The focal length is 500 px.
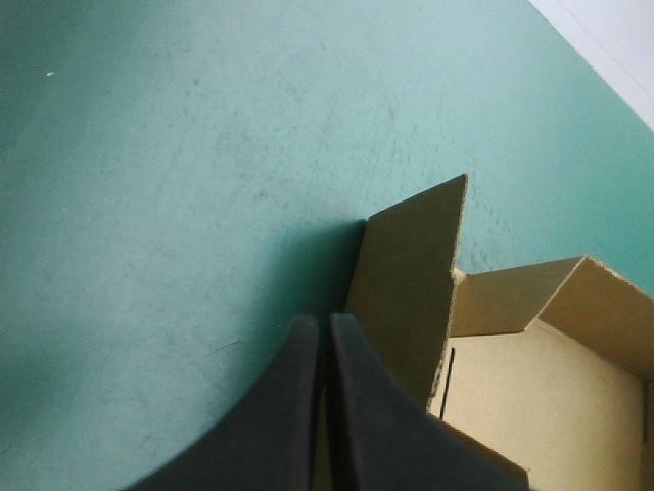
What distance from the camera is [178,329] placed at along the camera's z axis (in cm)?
27.5

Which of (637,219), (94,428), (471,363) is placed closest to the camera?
(94,428)

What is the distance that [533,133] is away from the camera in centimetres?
53.3

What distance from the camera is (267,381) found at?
3.40 inches

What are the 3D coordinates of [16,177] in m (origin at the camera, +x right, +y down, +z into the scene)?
(-0.148, -0.021, 0.247)

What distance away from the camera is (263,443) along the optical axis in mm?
68

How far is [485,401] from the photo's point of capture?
14.86 inches

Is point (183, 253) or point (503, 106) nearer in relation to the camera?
point (183, 253)

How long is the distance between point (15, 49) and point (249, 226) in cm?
15.3

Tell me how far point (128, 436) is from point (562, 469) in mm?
329

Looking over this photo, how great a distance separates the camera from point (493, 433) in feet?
1.227

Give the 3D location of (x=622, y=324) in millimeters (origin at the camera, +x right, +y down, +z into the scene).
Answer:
(227, 79, 386)

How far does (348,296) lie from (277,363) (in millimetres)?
253

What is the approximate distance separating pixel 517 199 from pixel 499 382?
7.19 inches

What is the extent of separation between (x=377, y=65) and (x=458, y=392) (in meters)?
0.263

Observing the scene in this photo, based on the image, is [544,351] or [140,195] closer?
[140,195]

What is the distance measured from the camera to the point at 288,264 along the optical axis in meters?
0.325

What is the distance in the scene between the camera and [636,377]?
46.3cm

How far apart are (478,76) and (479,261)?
0.190 metres

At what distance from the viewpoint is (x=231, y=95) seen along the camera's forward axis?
12.97 inches

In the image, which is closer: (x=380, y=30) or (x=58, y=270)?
(x=58, y=270)

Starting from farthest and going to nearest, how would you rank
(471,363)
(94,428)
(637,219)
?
1. (637,219)
2. (471,363)
3. (94,428)

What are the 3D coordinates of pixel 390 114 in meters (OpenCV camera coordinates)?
(0.056, -0.088, 0.416)
